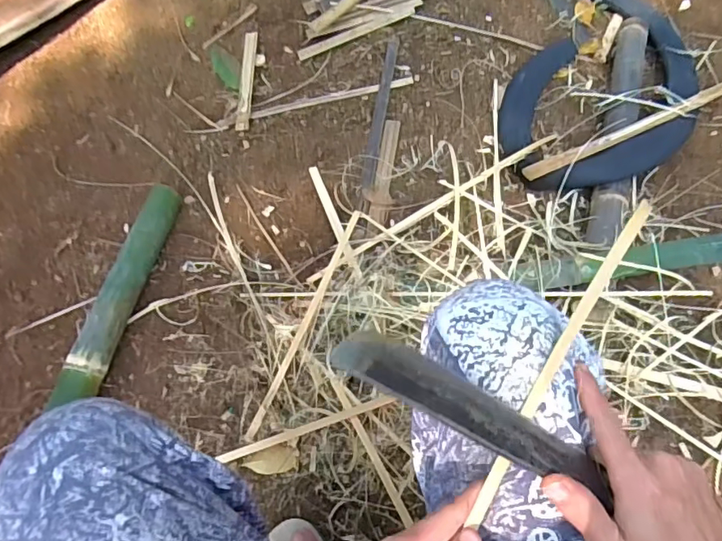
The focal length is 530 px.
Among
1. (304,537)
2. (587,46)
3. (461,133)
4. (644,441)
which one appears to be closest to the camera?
(304,537)

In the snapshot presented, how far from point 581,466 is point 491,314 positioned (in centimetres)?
11.9

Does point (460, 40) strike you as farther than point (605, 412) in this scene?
Yes

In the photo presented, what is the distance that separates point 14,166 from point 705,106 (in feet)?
4.551

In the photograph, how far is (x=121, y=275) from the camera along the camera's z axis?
0.860 metres

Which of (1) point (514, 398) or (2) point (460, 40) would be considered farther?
(2) point (460, 40)

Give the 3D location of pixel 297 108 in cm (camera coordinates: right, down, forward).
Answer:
(-12.1, -31.7, 105.8)

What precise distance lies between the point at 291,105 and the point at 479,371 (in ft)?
2.754

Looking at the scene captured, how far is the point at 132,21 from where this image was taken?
4.082 ft

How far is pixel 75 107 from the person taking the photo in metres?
1.139

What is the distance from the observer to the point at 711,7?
1271 millimetres

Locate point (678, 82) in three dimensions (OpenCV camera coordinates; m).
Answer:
(0.674, -0.399, 1.089)

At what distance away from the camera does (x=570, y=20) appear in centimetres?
120.6

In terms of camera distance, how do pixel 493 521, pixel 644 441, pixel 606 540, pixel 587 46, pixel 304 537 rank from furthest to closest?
pixel 587 46, pixel 644 441, pixel 304 537, pixel 493 521, pixel 606 540

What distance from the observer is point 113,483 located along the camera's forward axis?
0.371 meters

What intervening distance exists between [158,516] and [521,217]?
2.392ft

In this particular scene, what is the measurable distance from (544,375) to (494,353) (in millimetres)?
39

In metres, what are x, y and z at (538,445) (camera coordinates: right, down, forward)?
(0.117, 0.115, 0.339)

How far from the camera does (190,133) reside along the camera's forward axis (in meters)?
1.068

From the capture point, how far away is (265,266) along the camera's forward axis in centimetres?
92.6

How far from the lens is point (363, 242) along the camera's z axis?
0.905m

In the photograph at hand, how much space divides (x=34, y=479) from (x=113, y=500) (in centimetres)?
5.1

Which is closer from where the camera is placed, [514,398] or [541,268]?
[514,398]
